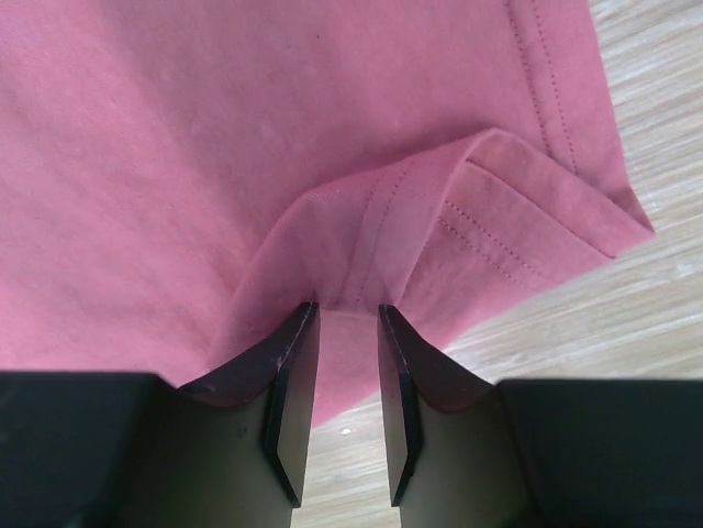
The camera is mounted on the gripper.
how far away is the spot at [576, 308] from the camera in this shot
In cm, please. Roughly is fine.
16 centimeters
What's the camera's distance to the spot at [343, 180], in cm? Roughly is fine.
14 centimeters
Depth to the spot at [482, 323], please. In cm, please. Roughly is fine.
16 centimeters
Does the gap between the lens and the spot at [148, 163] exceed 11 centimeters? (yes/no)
yes
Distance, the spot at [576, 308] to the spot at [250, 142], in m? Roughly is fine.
0.13 meters
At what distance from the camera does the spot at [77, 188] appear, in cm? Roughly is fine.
15 centimeters
